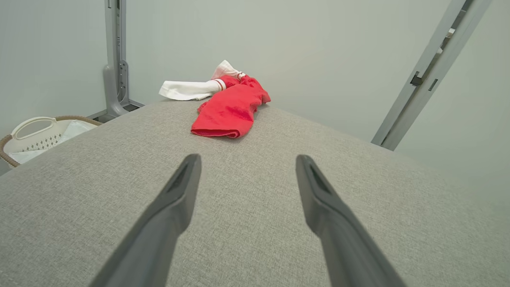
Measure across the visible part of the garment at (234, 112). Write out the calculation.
Actual size ≈ 8.2 cm
Edge pixels: (212, 97), (251, 125)
Size in pixels = √((251 − 212)² + (125 − 97)²) = 48 px
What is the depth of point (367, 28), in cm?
64.0
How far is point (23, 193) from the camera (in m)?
0.226
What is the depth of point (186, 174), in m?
0.090
